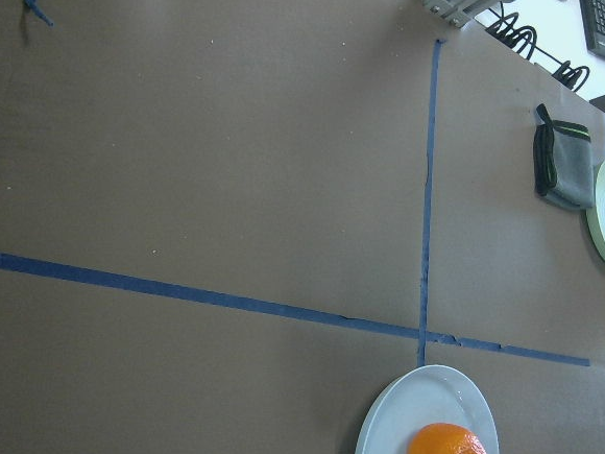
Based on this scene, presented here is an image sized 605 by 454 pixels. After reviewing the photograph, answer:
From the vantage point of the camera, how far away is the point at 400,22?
21.72 inches

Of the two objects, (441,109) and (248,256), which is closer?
(248,256)

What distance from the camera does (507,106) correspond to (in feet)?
2.121

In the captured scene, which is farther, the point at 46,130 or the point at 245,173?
the point at 245,173

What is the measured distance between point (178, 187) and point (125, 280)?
81mm

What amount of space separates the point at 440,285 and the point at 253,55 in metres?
0.301

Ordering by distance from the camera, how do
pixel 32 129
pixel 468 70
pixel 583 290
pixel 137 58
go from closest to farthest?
pixel 32 129 → pixel 137 58 → pixel 468 70 → pixel 583 290

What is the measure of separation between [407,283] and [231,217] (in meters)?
0.203

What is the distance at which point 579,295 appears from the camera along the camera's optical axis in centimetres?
67.3

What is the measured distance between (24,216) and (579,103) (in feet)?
2.552

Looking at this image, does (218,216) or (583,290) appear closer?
(218,216)

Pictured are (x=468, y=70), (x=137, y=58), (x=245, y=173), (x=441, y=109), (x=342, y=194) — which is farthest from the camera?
(x=468, y=70)

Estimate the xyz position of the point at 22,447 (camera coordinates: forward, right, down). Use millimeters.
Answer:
(291, -171, 135)

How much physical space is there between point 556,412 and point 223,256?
0.482 meters

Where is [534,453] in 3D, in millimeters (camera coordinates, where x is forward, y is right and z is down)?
(566, 272, 265)

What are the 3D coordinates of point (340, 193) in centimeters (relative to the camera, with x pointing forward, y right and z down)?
(46.4, 3.6, -3.2)

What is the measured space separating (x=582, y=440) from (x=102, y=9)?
72.3 cm

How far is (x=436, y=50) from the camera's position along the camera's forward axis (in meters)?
0.580

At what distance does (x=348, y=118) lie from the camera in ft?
1.591

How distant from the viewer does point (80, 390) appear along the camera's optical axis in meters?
0.314

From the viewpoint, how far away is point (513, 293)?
0.591 metres

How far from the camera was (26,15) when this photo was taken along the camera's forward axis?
1.092 feet

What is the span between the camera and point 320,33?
0.482m
